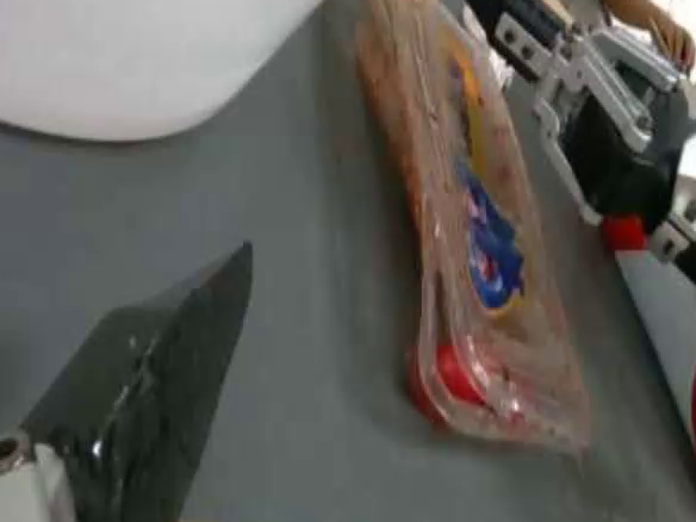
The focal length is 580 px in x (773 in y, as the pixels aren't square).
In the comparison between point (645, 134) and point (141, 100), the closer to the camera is point (141, 100).
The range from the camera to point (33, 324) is 14.7 centimetres.
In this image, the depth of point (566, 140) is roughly 27.0 centimetres.
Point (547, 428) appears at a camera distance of 24.2 centimetres.
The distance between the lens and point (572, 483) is 25.7 centimetres.
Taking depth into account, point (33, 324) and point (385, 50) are 18.2 centimetres apart.
